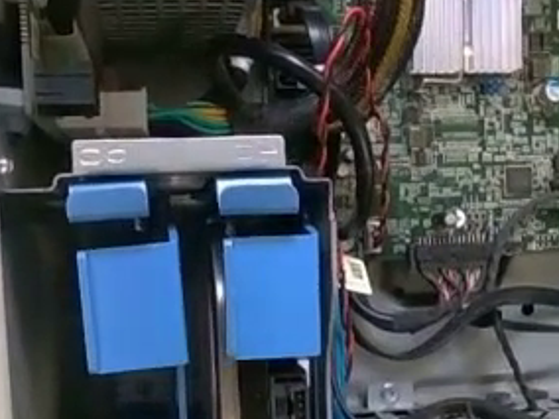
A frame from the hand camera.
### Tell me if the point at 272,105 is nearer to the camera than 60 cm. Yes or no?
Yes

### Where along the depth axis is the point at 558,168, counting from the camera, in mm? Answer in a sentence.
The point at 558,168 is at a depth of 321 mm.

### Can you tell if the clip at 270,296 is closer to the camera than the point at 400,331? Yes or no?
Yes

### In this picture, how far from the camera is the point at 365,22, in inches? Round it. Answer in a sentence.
The camera sees the point at 365,22 at a depth of 10 in.

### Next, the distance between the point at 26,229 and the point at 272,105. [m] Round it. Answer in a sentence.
From the point at 26,229 to the point at 272,105 it is 0.11 m.

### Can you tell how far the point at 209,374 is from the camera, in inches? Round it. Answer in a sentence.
The point at 209,374 sits 7 in from the camera.

